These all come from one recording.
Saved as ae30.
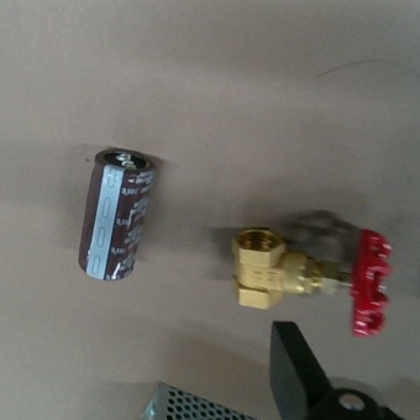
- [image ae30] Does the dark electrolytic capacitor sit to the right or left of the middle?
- Left.
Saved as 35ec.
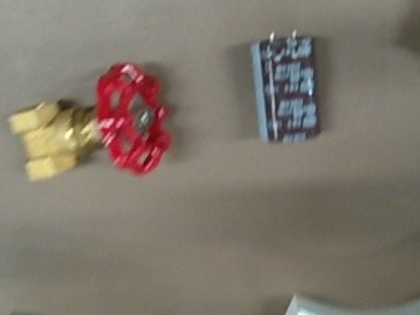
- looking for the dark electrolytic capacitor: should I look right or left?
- Right.
